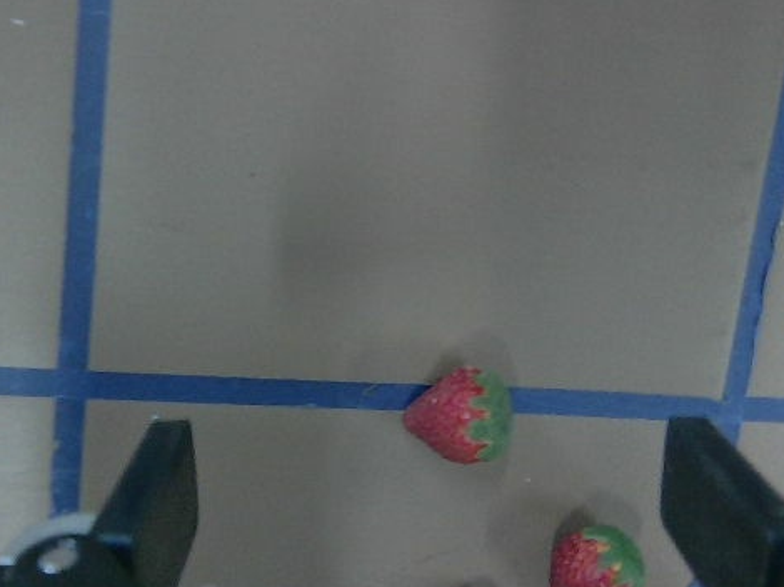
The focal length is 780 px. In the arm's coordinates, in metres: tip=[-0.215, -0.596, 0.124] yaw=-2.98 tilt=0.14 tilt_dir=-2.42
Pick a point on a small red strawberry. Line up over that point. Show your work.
Small red strawberry: pixel (596, 567)
Going straight down, the gripper lands at: (373, 326)
Error right in the image: about 0.074 m
Error up in the image: about -0.084 m
Image right, in the arm's axes = (cos(yaw), sin(yaw)) = (cos(-2.98), sin(-2.98)) = (-0.987, -0.161)
Image up, in the arm's axes = (-sin(yaw), cos(yaw)) = (0.161, -0.987)
Move = error right * image right + error up * image up = 0.074 * (-0.987, -0.161) + (-0.084) * (0.161, -0.987) = (-0.087, 0.071) m
Goal = tip + move = (-0.215, -0.596) + (-0.087, 0.071) = (-0.302, -0.525) m
Length of the move = sqrt((-0.087)^2 + 0.071^2) = 0.112 m
Lined up already (within 0.02 m)? 0.112 >= 0.02, so no
